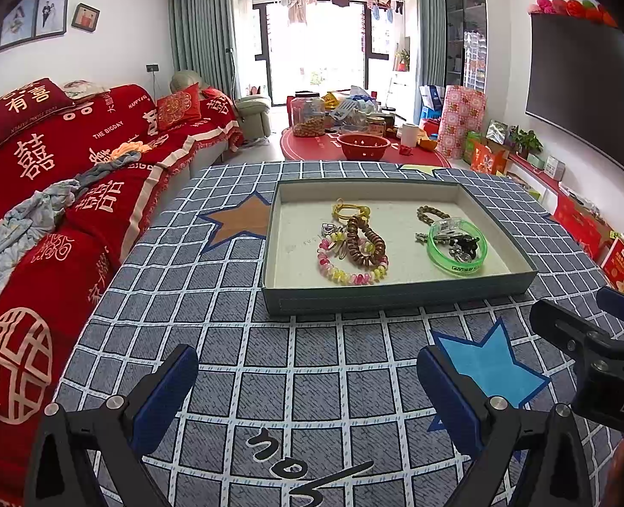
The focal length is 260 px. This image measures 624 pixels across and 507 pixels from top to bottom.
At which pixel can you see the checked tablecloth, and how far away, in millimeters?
(218, 286), 255 millimeters

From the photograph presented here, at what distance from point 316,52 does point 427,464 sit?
501.9cm

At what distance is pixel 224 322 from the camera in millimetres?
219

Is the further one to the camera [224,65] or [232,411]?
[224,65]

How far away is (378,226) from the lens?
32.3 centimetres

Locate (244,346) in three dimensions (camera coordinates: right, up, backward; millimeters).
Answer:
(-55, -75, -201)

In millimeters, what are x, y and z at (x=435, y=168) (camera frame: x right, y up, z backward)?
(271, 191, -514)

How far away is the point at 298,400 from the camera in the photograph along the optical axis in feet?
0.54

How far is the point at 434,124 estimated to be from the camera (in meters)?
2.33

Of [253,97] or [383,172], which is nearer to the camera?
[383,172]

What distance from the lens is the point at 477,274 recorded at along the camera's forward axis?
255mm

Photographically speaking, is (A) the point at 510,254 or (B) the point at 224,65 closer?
(A) the point at 510,254

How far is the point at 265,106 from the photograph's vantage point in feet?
7.23

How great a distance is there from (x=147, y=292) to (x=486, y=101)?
3.00 m

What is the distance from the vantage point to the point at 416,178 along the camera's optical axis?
461mm

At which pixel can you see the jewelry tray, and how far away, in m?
[393,297], 0.214 m

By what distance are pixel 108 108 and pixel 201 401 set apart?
6.665ft

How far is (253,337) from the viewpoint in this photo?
208 millimetres

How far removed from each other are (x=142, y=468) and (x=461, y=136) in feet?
9.50
